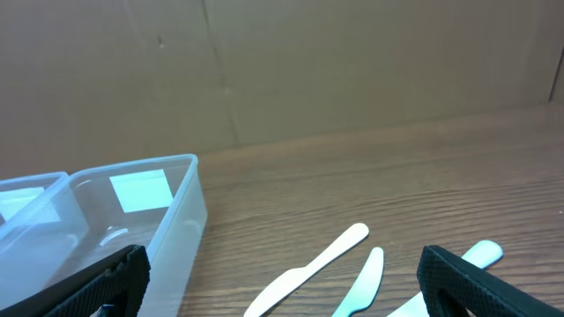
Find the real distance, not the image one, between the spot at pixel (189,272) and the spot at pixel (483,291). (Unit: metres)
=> 0.329 m
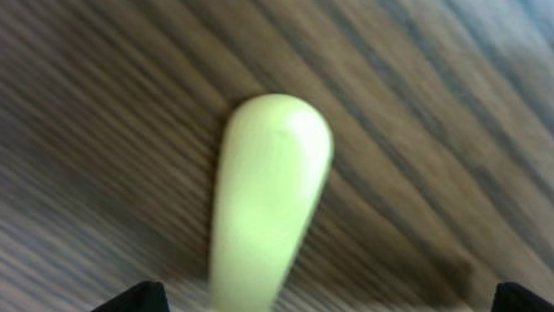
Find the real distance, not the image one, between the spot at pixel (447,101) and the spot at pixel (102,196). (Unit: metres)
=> 0.084 m
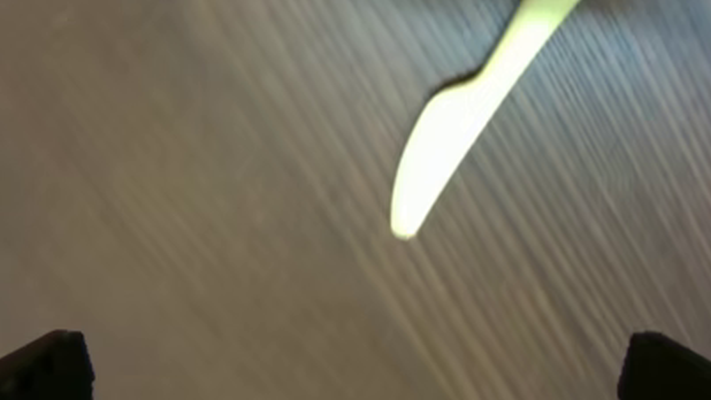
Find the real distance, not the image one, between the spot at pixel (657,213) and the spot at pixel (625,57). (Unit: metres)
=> 0.064 m
